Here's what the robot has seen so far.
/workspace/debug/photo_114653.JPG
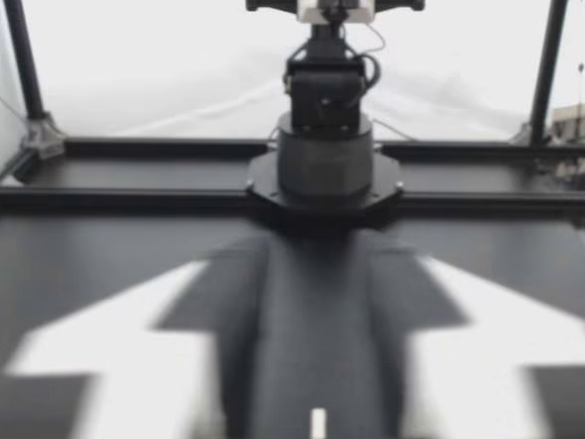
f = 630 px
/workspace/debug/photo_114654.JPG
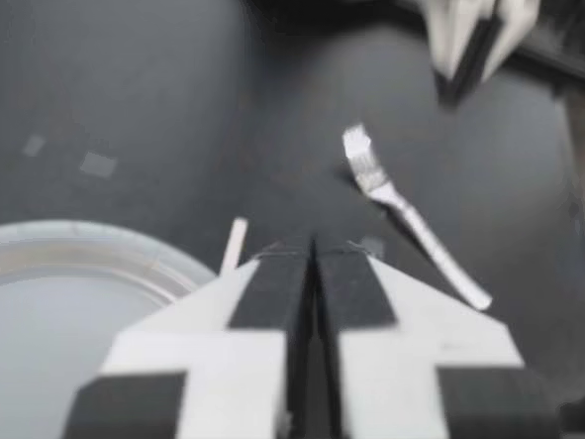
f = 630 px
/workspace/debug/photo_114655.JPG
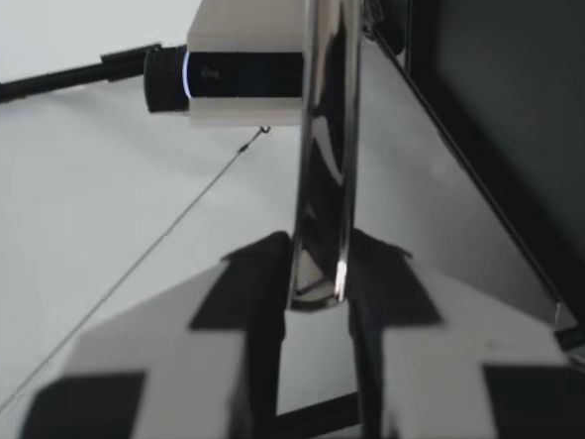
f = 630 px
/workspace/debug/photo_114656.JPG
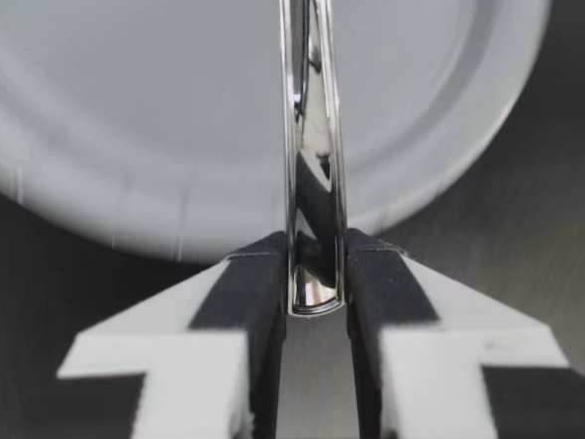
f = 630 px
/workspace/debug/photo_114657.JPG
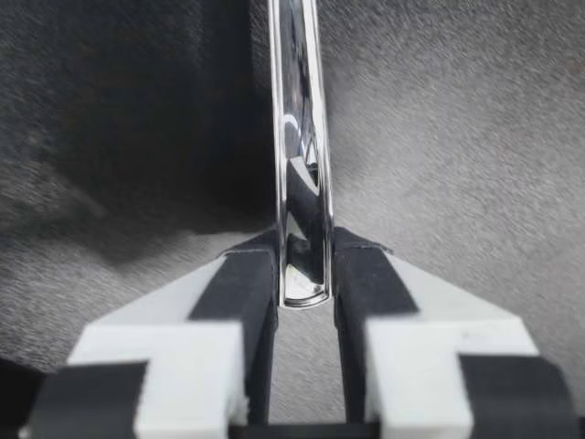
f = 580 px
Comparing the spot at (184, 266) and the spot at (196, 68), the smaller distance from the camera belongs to the spot at (196, 68).
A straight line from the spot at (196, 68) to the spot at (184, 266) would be 0.051 m long.
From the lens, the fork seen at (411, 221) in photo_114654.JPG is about 0.434 m away.
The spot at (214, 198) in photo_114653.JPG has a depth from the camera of 0.694 m.
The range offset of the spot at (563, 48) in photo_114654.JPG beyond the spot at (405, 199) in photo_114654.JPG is 0.143 m.
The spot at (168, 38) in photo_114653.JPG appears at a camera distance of 0.890 m.
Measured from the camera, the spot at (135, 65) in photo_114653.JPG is 0.906 m away.
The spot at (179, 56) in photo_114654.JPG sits 0.462 m from the camera.
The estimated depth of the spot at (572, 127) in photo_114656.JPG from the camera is 0.249 m.
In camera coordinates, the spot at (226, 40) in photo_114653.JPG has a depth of 0.894 m.
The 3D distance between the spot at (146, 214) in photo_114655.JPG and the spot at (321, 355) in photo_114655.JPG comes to 0.251 m.
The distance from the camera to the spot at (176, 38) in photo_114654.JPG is 0.472 m.
